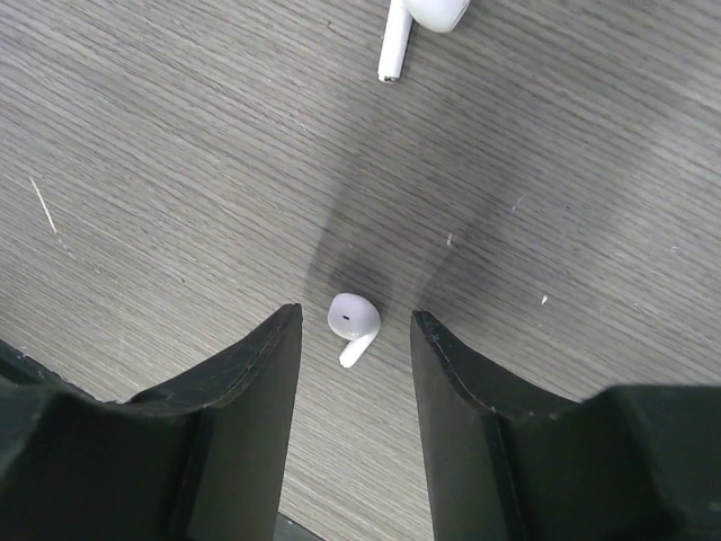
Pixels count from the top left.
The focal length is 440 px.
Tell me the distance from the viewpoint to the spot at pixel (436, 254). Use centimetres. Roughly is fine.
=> 14 cm
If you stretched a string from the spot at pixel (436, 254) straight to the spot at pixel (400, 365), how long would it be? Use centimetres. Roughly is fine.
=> 5 cm
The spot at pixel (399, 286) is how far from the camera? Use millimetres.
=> 149 mm
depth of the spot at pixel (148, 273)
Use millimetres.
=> 182 mm
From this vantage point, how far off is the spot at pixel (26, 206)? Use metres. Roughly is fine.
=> 0.19 m
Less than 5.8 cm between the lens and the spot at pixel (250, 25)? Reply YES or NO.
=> NO
